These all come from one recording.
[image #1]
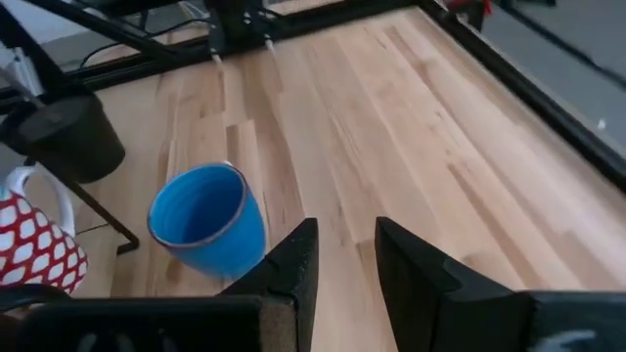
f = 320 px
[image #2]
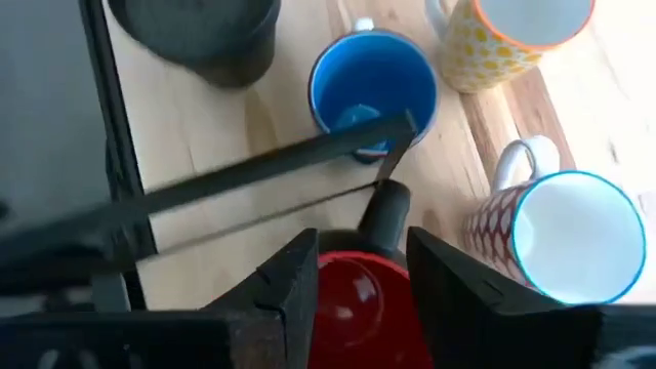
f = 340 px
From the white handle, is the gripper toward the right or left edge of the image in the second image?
left

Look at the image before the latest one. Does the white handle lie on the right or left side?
left

